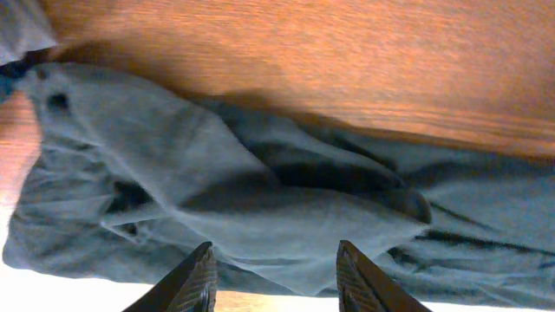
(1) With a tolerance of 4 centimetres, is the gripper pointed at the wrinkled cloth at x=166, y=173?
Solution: no
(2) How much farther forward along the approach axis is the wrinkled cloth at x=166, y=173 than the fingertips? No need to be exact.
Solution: 10 centimetres
